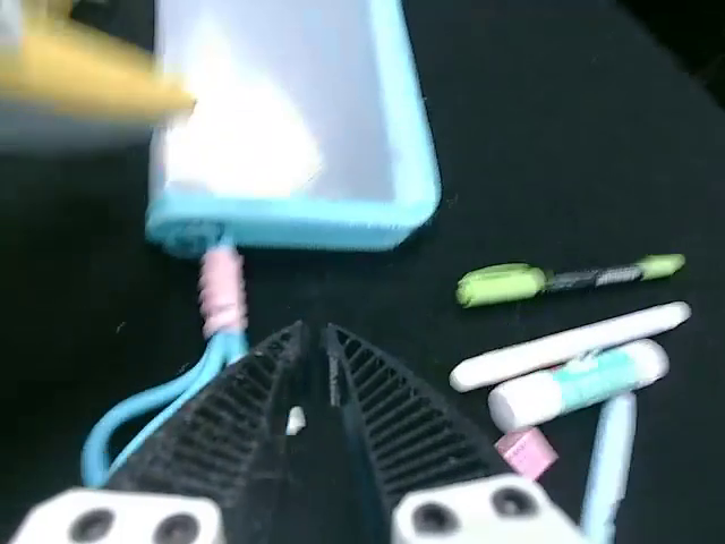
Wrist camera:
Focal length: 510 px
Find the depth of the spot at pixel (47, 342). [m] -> 0.187
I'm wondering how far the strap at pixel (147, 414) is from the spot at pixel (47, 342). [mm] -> 45
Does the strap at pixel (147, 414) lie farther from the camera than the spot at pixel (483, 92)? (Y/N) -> N
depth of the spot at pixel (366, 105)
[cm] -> 26.4
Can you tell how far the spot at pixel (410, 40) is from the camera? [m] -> 0.291
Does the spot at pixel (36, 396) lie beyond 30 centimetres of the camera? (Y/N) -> N
